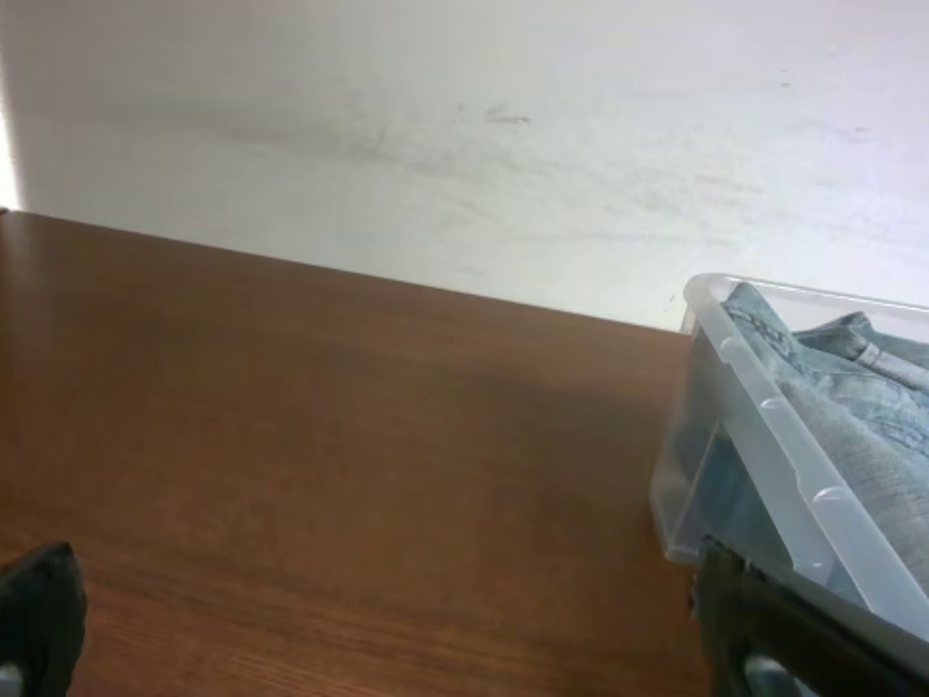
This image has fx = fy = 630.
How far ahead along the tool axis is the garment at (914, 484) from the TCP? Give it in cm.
Approximately 9.8cm.

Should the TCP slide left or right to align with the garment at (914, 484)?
Right.

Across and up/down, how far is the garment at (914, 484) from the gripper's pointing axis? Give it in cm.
Right 17.7cm / down 6.1cm.

